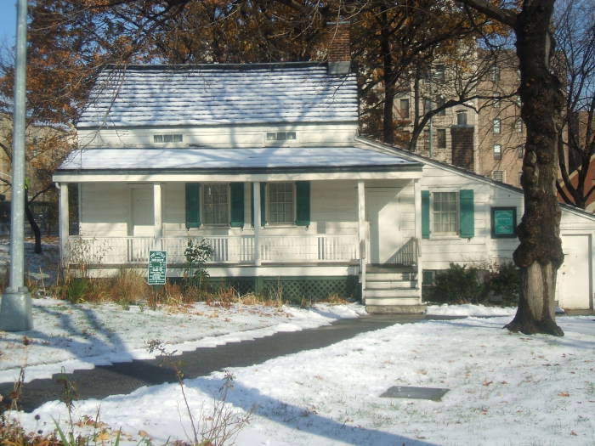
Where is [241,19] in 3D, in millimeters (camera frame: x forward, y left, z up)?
(27156, 2133, 7784)

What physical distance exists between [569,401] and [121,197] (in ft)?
49.2

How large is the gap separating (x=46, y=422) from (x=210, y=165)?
1255 cm

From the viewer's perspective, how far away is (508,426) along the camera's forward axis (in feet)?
21.1

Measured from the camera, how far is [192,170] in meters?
17.9

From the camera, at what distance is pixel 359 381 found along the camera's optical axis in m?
8.69

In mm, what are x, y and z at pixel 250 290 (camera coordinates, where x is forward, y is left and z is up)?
(18172, 1210, -1722)

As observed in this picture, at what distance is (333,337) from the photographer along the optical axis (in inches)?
484

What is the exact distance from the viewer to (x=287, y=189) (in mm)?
19750

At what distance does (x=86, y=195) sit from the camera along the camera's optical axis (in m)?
19.8

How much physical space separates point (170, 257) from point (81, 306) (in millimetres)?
4570

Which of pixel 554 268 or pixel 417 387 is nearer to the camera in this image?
pixel 417 387

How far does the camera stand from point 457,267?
18.7 metres

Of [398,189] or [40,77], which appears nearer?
[398,189]

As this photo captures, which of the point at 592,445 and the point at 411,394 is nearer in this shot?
the point at 592,445

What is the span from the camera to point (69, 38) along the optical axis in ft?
90.0

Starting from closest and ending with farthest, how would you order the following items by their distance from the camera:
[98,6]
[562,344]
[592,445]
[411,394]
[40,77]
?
[592,445] < [411,394] < [562,344] < [98,6] < [40,77]

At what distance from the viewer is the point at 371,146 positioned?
65.8 ft

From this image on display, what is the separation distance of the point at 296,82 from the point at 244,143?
111 inches

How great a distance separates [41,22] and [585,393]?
75.5ft

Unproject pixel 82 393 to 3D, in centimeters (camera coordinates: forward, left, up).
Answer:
(778, 237, -188)

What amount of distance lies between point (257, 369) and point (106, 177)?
10.4m

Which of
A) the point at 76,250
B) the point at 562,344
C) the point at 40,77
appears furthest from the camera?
the point at 40,77
